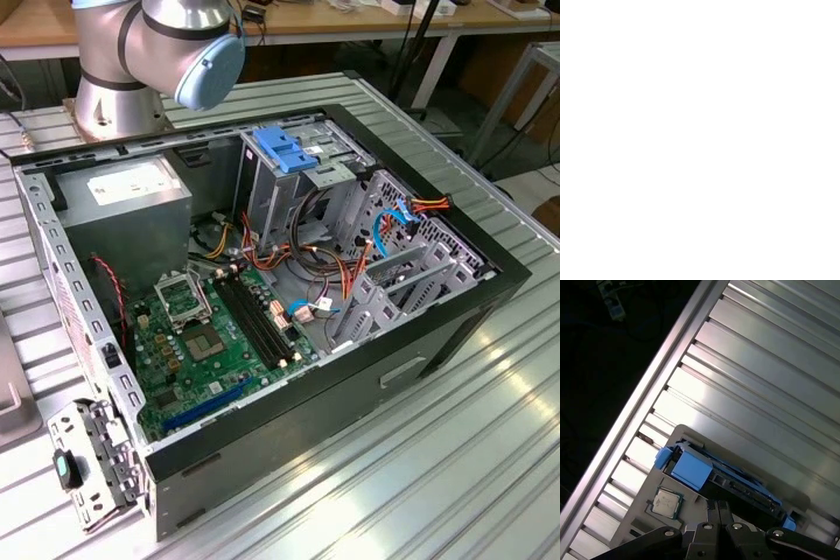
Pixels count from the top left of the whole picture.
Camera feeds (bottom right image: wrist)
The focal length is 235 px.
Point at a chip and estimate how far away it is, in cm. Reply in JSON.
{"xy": [667, 501], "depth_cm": 31.7}
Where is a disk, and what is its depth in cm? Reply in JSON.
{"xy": [717, 474], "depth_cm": 18.4}
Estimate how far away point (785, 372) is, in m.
0.340
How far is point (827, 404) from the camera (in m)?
0.337
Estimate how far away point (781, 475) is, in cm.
33.4
